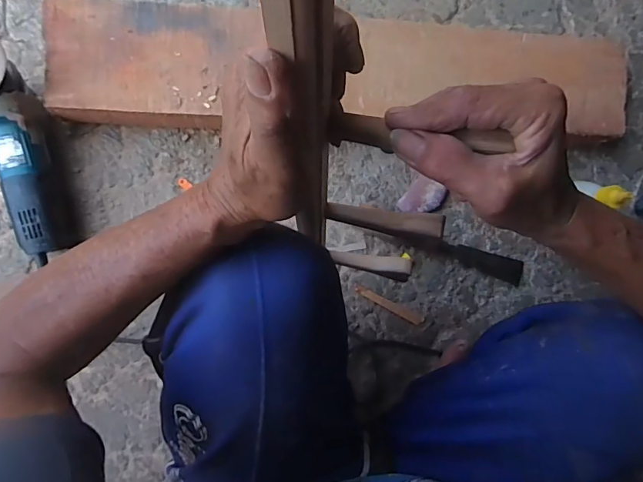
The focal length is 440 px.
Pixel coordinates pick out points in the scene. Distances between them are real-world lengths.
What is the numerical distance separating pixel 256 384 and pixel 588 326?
0.256 m

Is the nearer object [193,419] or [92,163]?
[193,419]

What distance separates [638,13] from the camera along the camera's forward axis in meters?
0.726

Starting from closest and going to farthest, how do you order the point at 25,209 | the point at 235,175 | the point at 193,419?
the point at 235,175 < the point at 193,419 < the point at 25,209

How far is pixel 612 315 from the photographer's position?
1.090 ft

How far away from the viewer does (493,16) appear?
2.325 feet

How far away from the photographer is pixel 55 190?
0.613 meters

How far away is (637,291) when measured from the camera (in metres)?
0.285

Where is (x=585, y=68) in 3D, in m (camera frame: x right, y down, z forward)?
(0.399, -0.261, 0.650)

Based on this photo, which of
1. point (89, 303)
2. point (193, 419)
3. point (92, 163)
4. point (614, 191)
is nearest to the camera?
point (89, 303)

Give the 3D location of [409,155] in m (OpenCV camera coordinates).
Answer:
(0.051, -0.049, 0.253)

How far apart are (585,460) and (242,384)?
0.268 metres

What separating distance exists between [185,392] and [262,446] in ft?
0.231

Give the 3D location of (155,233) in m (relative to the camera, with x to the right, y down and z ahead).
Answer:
(-0.103, -0.005, 0.280)

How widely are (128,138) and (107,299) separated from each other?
43.5cm

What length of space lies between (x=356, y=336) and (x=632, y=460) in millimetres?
401

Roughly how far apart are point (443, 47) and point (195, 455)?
1.913 ft

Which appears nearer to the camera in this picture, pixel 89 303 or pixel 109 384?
pixel 89 303

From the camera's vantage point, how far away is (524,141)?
0.234 meters

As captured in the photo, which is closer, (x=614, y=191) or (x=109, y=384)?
(x=614, y=191)

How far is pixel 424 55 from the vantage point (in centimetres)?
61.3

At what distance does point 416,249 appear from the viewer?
0.686m

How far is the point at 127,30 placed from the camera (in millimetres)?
592
